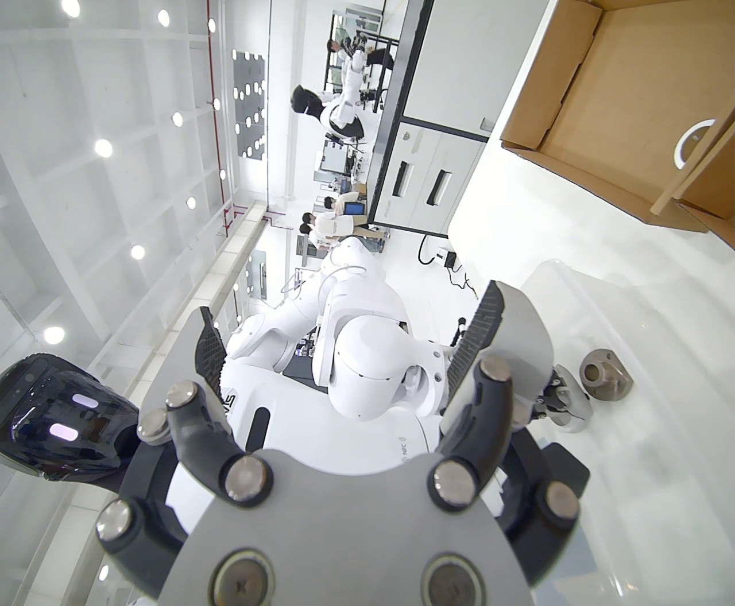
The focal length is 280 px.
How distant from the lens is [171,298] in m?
5.65

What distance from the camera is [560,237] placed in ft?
1.27

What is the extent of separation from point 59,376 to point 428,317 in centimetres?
267.1

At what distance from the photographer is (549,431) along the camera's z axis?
345mm

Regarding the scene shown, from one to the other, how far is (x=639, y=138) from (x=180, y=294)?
6929 millimetres

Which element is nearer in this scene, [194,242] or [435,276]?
[435,276]

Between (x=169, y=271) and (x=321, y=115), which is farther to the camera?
(x=169, y=271)

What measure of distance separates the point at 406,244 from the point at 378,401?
10.884ft

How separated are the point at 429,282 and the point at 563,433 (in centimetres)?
259.4

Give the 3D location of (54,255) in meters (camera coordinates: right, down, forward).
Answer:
(-3.856, -0.462, 3.360)

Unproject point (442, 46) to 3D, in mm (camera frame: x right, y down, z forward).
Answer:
(232, -647, 692)

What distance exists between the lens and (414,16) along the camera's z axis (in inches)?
26.08

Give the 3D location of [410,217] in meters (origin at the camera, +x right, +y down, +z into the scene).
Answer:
(0.206, -0.277, 1.034)

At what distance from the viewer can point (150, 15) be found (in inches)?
146.14

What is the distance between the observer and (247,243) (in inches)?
260.33

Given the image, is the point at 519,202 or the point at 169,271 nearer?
the point at 519,202

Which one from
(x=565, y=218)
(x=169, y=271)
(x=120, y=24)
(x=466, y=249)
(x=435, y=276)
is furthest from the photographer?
(x=169, y=271)

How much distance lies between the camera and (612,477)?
0.26 m

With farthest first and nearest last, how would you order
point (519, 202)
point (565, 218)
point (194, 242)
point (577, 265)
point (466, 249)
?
point (194, 242)
point (466, 249)
point (519, 202)
point (565, 218)
point (577, 265)

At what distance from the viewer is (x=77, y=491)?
3.73m

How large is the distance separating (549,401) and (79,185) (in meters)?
5.26

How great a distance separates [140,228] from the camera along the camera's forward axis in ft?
15.09

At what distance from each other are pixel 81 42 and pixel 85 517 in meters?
6.37
